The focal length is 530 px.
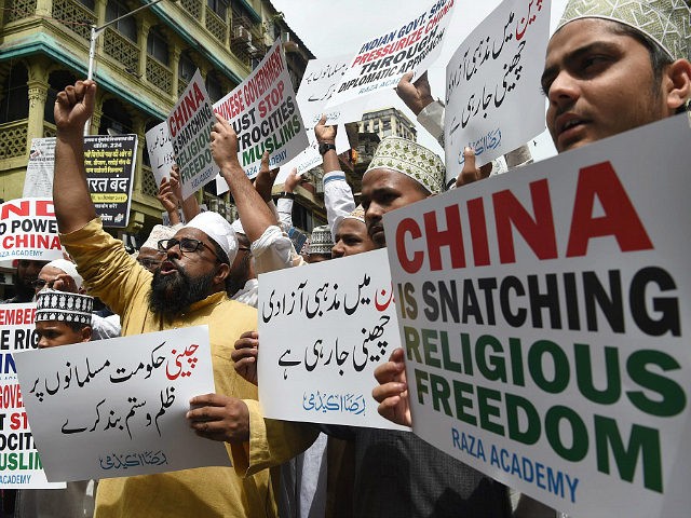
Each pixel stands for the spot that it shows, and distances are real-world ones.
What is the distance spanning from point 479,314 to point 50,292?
2.37 meters

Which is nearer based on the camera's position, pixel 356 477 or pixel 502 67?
pixel 356 477

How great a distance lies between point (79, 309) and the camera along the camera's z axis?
9.15ft

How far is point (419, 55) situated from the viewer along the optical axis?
139 inches

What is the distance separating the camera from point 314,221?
32438mm

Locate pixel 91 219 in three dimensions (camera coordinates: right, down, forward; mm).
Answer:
(-1191, -185, 2484)

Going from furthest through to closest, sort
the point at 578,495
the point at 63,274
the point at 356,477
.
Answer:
the point at 63,274, the point at 356,477, the point at 578,495

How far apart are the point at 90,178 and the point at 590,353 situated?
8.30 meters

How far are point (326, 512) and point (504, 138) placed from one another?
1.71 m

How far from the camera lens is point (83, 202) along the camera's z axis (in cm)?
245

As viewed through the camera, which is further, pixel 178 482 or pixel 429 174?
pixel 429 174

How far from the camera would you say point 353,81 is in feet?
13.8

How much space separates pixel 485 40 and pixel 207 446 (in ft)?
6.85

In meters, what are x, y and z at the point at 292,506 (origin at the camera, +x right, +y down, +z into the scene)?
(-0.28, 1.29, 2.75)

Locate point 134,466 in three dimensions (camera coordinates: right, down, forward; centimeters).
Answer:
(-74, 73, 185)

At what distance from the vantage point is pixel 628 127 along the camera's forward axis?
121 cm

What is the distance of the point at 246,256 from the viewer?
3902 mm

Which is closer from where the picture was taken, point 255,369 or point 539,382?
point 539,382

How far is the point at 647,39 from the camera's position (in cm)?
129

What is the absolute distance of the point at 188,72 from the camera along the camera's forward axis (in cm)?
1889

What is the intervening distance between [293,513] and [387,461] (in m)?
1.38

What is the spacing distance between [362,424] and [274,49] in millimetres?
2789

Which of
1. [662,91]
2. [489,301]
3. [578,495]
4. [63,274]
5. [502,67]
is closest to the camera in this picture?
[578,495]
